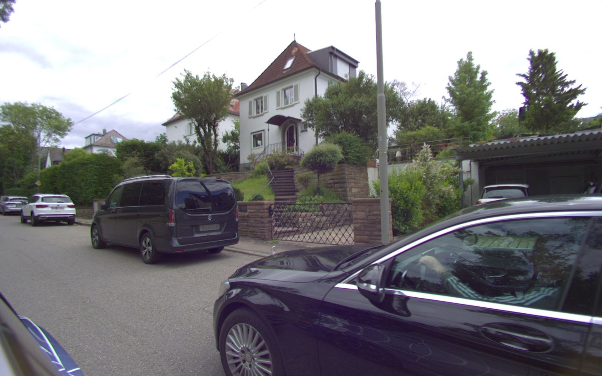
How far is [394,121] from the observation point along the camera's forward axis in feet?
50.4

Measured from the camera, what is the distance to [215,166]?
25.3m

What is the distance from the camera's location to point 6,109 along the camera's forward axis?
4755 cm

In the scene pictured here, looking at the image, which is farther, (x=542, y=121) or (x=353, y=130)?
(x=542, y=121)

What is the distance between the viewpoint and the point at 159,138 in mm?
24760

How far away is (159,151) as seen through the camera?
71.4 feet

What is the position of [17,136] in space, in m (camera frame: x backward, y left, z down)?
(-48.99, 43.76, -7.70)

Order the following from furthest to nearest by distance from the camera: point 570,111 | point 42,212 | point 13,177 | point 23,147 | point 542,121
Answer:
point 23,147, point 13,177, point 542,121, point 570,111, point 42,212

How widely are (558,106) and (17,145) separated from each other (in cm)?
6915

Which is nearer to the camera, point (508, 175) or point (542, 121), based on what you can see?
point (508, 175)

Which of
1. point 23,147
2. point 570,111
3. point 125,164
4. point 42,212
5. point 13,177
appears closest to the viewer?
point 42,212

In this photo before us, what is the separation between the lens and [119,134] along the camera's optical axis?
57886mm

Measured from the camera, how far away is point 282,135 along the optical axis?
23175 mm

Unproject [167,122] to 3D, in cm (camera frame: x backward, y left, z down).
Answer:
(-3572, 1475, -718)

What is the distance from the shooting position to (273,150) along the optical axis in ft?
77.9

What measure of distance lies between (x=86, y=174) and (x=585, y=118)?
35833 millimetres

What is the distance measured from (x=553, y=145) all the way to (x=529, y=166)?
537 centimetres

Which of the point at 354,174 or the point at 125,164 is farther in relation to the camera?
the point at 125,164

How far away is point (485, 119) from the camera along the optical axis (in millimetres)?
14625

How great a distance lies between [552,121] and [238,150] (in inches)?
1097

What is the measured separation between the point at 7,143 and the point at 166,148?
47013 millimetres

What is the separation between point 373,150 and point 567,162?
28.1 ft

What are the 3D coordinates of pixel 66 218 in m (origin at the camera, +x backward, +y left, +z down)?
(-16.17, 11.91, 1.59)
